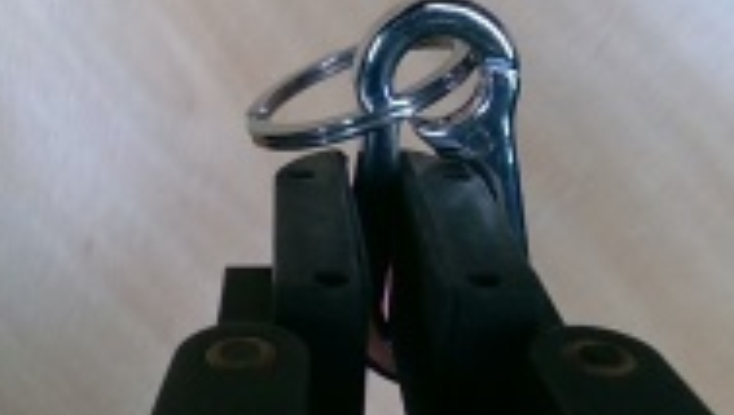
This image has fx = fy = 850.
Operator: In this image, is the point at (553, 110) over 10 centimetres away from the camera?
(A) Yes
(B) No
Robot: (A)
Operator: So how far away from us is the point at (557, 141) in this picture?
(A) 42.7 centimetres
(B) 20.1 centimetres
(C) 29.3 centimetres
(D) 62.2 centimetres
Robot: (B)
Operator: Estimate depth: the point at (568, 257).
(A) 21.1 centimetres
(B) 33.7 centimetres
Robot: (A)
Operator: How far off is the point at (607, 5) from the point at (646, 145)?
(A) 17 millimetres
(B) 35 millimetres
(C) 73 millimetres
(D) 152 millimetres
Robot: (B)
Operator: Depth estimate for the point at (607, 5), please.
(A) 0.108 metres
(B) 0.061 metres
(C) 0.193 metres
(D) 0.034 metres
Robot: (C)
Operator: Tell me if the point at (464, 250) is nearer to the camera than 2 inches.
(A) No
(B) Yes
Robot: (A)
